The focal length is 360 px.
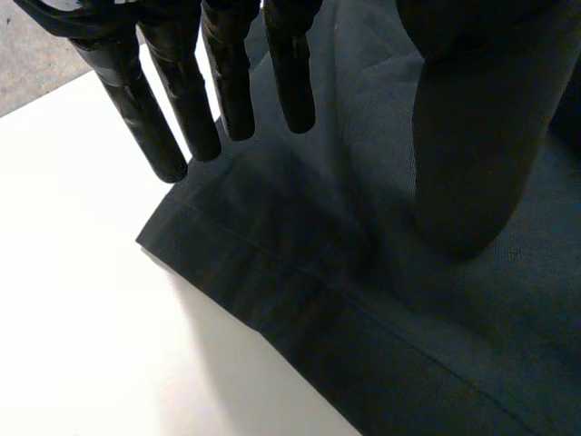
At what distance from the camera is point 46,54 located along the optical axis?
54.0cm

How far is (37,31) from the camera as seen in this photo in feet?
1.712

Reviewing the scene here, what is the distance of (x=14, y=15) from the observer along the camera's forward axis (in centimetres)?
50.2

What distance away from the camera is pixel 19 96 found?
54.5 cm

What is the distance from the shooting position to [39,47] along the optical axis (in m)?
0.531

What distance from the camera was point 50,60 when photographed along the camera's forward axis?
21.47 inches

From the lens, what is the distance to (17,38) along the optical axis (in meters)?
0.514

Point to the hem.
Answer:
[273, 301]

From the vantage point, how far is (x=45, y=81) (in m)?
0.554
